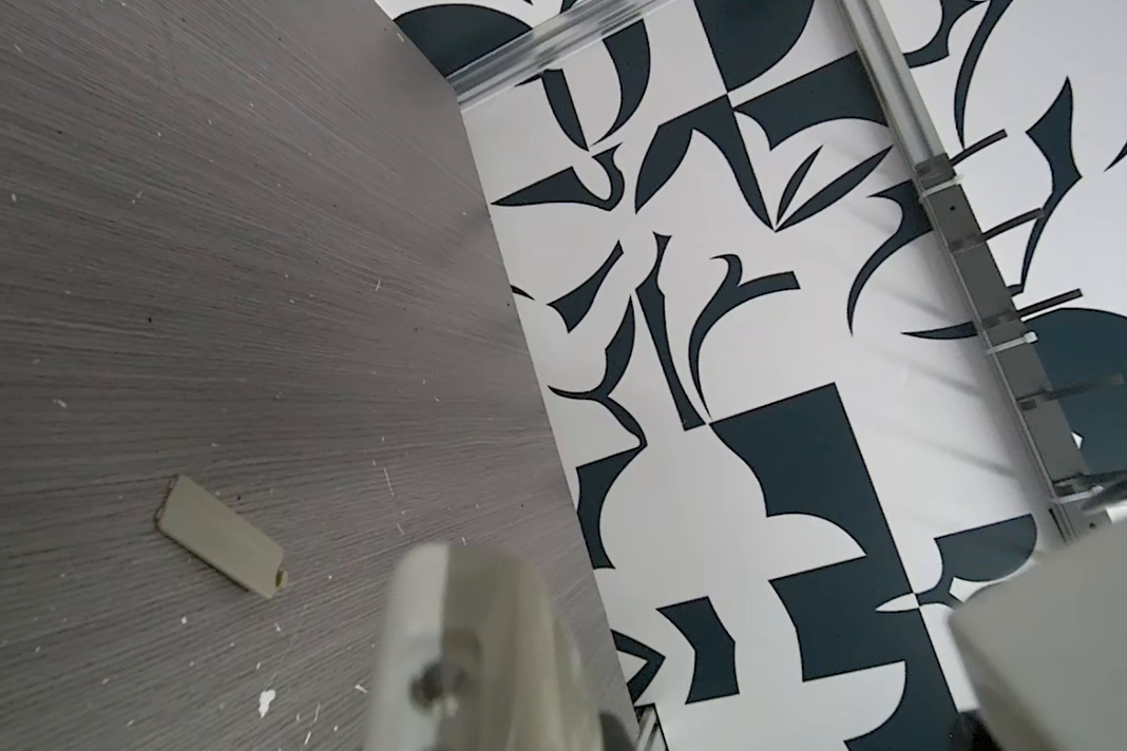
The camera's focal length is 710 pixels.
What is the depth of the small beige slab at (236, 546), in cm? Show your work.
True size ≈ 5.8 cm
Opposite edges: (166, 499), (285, 580)
Apparent size = sqrt((285 - 166)^2 + (580 - 499)^2) = 144 px
Depth = focal length * true size / apparent size = 710 * 5.8 / 144 = 28.6 cm
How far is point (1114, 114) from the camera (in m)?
0.676
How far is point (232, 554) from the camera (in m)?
0.279
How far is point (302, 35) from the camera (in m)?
0.510
